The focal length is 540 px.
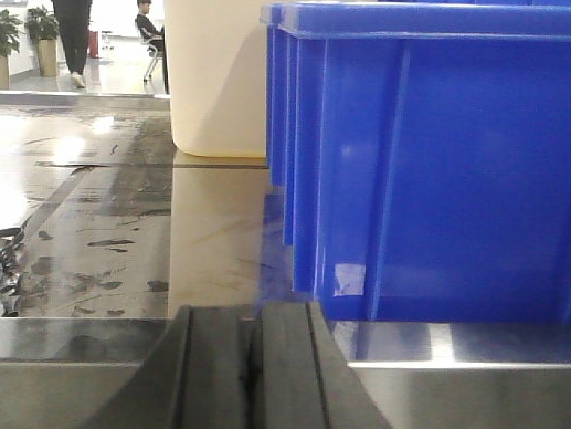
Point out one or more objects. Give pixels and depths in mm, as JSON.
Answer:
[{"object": "wet steel table", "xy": [73, 227], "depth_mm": 425}]

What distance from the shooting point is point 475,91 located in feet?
0.831

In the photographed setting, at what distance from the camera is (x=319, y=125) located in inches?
10.38

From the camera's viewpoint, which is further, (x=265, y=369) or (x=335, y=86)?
(x=335, y=86)

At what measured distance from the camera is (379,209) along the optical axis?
10.64 inches

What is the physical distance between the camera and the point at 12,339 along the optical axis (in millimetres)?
251

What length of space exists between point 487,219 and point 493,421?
94 millimetres

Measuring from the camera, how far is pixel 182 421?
79 mm

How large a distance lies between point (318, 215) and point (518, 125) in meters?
0.101

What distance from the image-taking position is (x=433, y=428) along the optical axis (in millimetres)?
260

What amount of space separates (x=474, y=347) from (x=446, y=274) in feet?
0.124

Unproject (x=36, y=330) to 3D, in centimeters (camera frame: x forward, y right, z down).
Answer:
(26.1, -12.1, 5.6)

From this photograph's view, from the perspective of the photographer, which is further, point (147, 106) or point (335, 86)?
point (147, 106)

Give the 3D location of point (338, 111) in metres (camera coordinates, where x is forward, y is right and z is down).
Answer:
(0.257, 0.025, -0.049)

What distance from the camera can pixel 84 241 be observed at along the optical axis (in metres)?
0.398

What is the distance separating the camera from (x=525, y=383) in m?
0.256

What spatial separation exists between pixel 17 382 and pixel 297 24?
7.83 inches

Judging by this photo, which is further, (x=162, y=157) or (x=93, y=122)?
(x=93, y=122)
